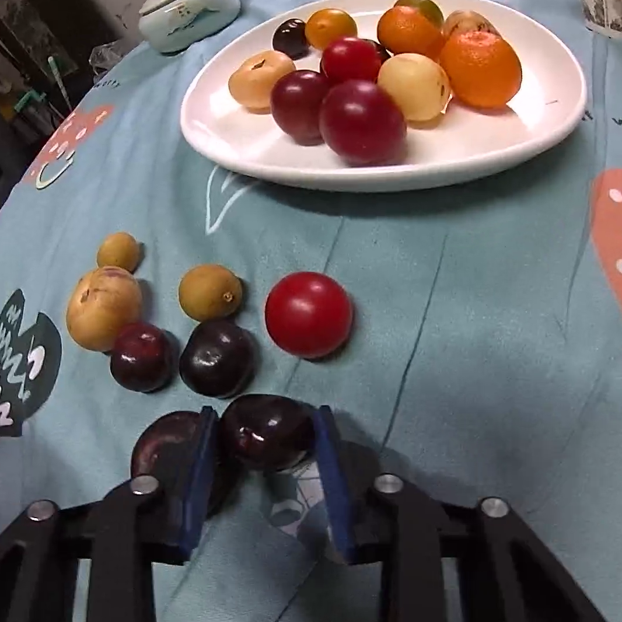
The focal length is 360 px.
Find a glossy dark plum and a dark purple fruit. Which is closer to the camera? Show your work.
Glossy dark plum: at (290, 41), depth ≈ 20.4 cm
Dark purple fruit: at (267, 433), depth ≈ 11.0 cm
Compare the depths: 11.0 < 20.4
Answer: dark purple fruit
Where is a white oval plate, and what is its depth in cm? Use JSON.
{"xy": [471, 143], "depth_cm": 13.4}
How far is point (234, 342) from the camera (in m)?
0.13
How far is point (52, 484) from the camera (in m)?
0.16
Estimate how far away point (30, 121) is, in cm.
202.1
